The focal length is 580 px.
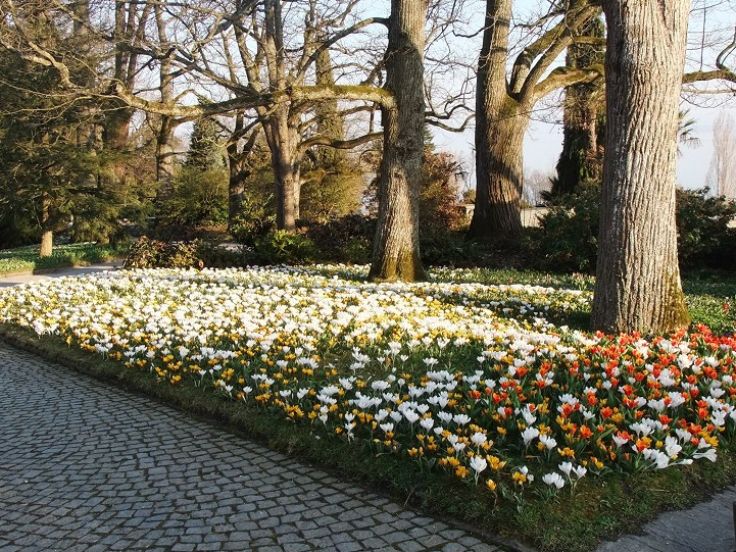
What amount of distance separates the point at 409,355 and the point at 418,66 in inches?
236

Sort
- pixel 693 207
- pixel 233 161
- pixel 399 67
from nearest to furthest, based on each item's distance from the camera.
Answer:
pixel 399 67, pixel 693 207, pixel 233 161

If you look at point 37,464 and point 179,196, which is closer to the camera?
point 37,464

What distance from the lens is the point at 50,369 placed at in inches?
261

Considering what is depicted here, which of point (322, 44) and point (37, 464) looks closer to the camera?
point (37, 464)

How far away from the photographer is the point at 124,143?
68.0 feet

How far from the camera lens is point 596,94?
1478cm

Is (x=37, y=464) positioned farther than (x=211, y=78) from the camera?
No

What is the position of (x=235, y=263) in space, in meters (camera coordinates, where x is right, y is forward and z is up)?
(-3.30, 14.39, 0.31)

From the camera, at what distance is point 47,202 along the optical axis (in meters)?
17.0

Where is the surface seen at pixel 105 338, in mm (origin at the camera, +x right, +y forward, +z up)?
(-2999, 6608, -710)

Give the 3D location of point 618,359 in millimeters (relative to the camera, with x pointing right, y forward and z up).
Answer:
(1983, 4678, -663)

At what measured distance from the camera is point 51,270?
1572 centimetres

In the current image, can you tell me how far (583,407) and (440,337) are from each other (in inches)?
82.9

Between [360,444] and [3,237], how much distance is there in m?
25.4

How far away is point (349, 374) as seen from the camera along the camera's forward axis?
4.97 metres

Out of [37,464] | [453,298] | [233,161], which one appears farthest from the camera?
[233,161]

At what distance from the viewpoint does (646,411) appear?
393 centimetres

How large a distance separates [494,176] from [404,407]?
34.3 feet

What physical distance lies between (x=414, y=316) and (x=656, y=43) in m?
3.61

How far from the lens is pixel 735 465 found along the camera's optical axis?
3.57 meters

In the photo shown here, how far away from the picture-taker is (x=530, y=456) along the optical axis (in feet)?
11.1

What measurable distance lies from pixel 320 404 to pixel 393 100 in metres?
6.36
